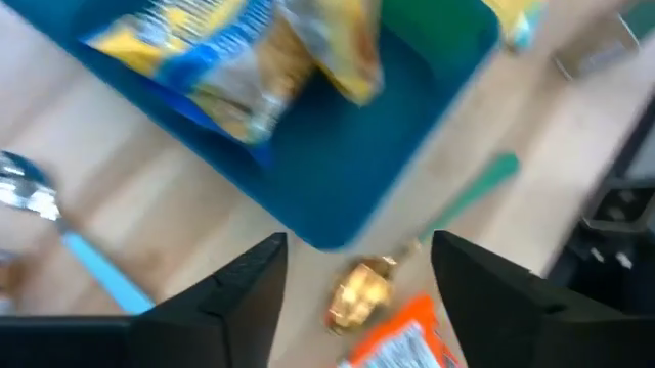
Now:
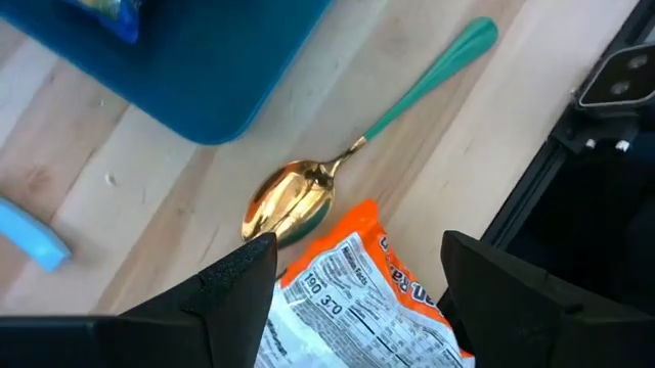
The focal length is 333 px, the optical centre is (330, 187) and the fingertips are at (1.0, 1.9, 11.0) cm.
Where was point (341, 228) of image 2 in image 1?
[402, 314]
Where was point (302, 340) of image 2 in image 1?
out of view
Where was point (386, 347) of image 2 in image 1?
out of view
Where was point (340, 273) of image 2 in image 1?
[403, 358]
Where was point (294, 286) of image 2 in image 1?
[364, 366]
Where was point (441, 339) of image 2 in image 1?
out of view
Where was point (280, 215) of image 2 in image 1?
[357, 299]
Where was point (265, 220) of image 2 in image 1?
[347, 304]
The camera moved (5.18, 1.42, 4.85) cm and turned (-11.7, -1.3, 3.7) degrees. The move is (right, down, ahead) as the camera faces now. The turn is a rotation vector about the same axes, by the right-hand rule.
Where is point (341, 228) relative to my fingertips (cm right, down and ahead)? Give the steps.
Same point in image 1: (402, 314)
Lens distortion: small
With the camera's turn undone = (402, 314) rotated by (11.7, 1.3, -3.7) degrees = (412, 236)
Disparity in x = 412 - 341 = 71 px
Pixels from centre = 412 - 330 = 82 px
Depth = (focal length × move right - pixels from centre × move ahead) / disparity = (333 × 5.18 - 82 × 4.85) / 71 = (1724.94 - 397.7) / 71 = 1327.24 / 71 = 18.7 cm
Right of the camera = (x - centre x) × depth / focal length = (341 - 330) × 18.7 / 333 = 0.6 cm
Down from the camera = (y - centre y) × depth / focal length = (228 - 187) × 18.7 / 333 = 2.3 cm
From the fingertips = (right, down, depth) - fingertips = (0.6, 2.3, 18.7) - (1.0, 1.9, 11.0) = (-0.4, 0.4, 7.7) cm
If I closed now, would that point be between the fingertips? no
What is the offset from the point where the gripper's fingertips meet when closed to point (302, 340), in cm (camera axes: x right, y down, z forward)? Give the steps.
Same point in image 1: out of view, so can't triangulate
Depth ≈ 17.3 cm
Right of the camera ≈ -1.5 cm
Down from the camera ≈ 8.1 cm
From the fingertips = (right, down, depth) - fingertips = (-1.5, 8.1, 17.3) - (1.0, 1.9, 11.0) = (-2.5, 6.2, 6.3) cm
If I closed now, would that point be between the fingertips? no
